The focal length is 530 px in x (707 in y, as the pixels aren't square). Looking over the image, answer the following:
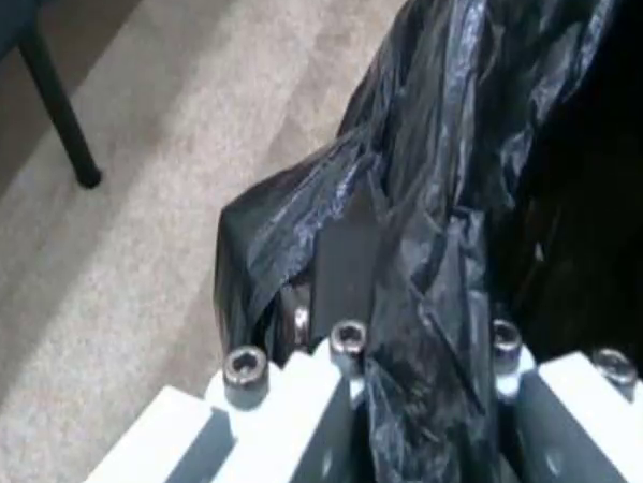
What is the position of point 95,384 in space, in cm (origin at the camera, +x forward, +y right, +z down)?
(54.3, -22.7, 10.8)

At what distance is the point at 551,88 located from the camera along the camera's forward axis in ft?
0.37

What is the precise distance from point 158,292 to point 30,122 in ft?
1.00

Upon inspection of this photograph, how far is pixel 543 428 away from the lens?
0.09 meters

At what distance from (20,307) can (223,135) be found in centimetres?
27.9

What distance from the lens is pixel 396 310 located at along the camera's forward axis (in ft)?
0.32

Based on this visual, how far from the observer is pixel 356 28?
2.621 ft

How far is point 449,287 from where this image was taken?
0.313ft

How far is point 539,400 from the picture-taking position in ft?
0.28

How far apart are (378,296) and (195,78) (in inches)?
27.87

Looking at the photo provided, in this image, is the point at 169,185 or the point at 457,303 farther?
the point at 169,185

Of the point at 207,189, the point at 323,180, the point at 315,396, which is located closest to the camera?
the point at 315,396

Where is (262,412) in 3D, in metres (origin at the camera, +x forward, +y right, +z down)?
(0.082, -0.009, 0.020)

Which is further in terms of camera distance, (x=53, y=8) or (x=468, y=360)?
(x=53, y=8)

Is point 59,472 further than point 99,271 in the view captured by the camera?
No

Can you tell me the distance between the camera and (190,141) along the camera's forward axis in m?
0.70

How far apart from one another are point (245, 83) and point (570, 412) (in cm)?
71.3

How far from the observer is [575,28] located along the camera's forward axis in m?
0.12

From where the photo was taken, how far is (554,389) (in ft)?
0.27

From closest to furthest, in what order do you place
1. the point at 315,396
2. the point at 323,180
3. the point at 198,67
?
the point at 315,396 → the point at 323,180 → the point at 198,67

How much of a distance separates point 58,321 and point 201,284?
0.15 meters

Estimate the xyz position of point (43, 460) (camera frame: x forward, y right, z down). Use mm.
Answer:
(509, -261, 154)
